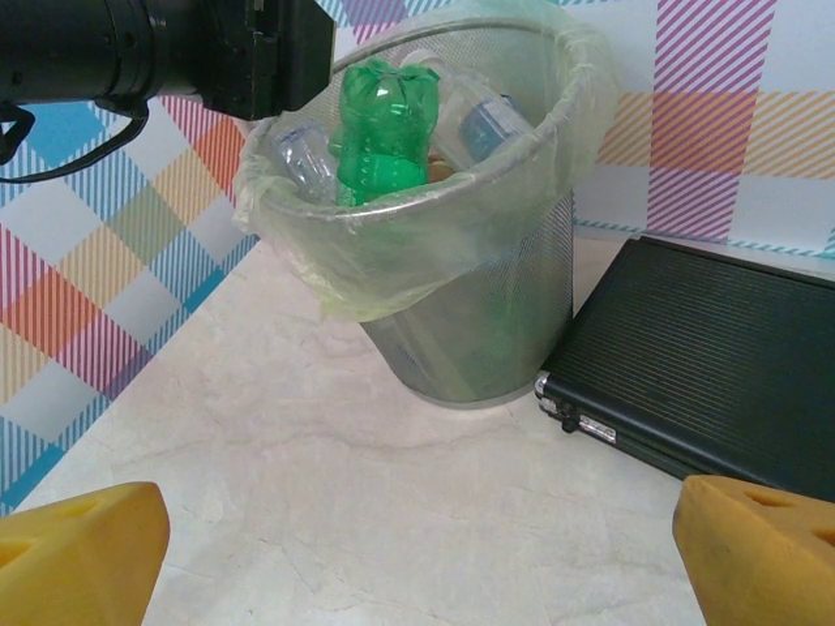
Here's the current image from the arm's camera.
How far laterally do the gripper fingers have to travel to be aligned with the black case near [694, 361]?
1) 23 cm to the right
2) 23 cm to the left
1
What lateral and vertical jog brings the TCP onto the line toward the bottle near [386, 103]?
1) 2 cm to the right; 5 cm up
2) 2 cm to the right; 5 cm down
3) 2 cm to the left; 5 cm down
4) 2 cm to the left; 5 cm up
4
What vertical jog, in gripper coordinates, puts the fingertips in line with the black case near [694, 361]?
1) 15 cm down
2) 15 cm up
1
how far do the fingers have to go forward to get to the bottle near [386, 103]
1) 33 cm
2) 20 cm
1
